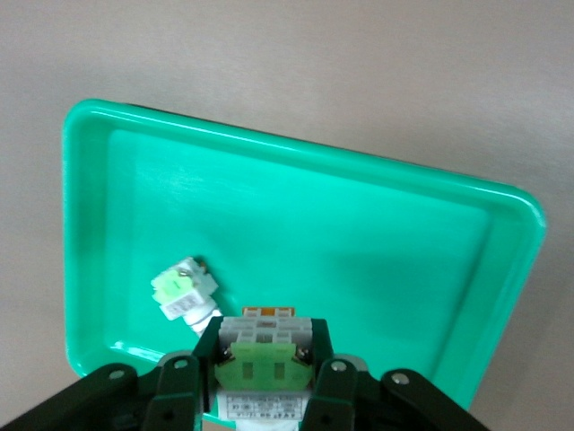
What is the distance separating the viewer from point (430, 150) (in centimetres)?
23.7

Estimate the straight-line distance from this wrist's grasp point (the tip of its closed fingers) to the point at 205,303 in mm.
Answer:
126

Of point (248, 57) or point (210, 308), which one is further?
point (210, 308)

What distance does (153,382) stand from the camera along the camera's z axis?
0.11 metres

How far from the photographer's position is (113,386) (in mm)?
102

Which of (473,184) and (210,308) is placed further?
(210,308)

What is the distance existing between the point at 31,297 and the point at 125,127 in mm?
206

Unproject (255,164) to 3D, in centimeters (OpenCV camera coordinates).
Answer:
(-2.6, -4.1, 25.9)

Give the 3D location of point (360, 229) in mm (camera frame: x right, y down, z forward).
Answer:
(53, 7, 259)

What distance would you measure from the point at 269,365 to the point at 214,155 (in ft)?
0.58

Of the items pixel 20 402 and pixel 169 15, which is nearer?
pixel 169 15

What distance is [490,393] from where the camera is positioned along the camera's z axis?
28.1cm

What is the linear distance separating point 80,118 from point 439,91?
0.818ft

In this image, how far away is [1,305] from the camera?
13.47 inches

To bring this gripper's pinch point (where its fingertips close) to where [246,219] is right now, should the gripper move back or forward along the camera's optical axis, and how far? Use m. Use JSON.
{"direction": "forward", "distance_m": 0.109}

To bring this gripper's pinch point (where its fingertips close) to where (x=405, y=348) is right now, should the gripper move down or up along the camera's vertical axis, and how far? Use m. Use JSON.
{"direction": "down", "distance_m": 0.043}

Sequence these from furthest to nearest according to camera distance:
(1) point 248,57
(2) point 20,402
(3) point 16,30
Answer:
(2) point 20,402 > (3) point 16,30 > (1) point 248,57

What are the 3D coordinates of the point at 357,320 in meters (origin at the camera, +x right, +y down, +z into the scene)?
(0.055, 0.081, 0.280)

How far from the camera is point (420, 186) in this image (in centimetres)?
23.5

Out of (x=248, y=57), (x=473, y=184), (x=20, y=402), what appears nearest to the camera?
(x=473, y=184)

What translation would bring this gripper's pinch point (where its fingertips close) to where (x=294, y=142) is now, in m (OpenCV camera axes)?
(0.013, -0.112, 0.061)

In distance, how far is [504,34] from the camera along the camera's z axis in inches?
8.33

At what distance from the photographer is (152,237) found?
0.29 meters

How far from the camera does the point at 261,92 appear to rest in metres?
0.24

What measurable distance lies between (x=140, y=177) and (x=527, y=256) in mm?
284

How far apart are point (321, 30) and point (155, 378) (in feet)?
0.72

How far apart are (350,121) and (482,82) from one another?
3.39 inches
